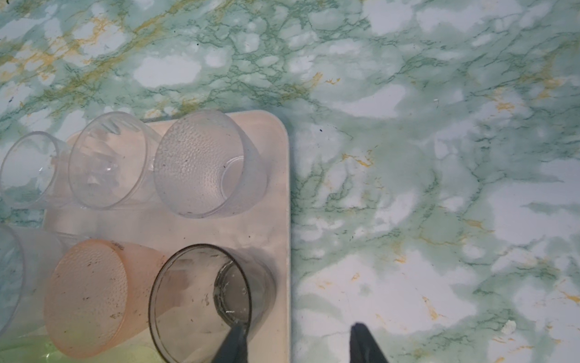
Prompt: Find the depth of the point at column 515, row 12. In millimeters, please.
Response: 258 mm

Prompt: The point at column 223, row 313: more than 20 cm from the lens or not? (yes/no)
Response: yes

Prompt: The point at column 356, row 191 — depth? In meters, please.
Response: 0.267 m

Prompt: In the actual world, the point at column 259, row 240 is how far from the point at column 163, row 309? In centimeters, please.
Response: 9.2 cm

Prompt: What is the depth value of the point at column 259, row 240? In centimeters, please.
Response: 27.8 cm

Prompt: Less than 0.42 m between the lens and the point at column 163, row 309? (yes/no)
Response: yes

